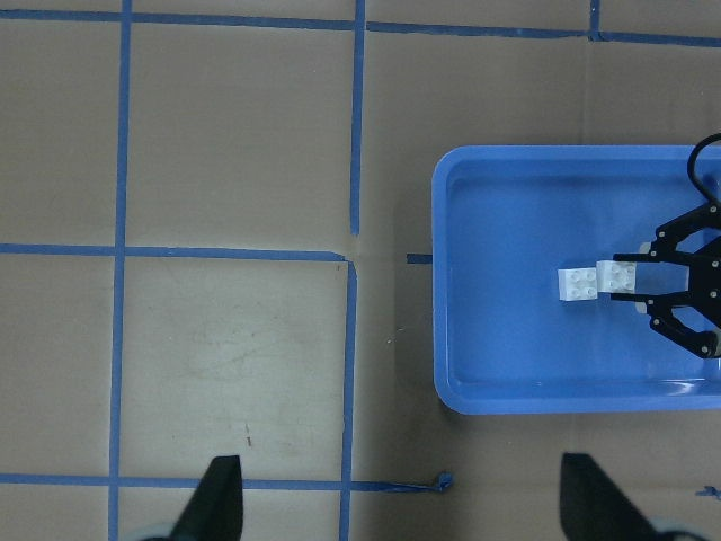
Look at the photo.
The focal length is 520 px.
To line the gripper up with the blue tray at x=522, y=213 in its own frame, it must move 75 millimetres up.
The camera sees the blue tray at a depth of 550 millimetres.
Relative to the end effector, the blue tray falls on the right.
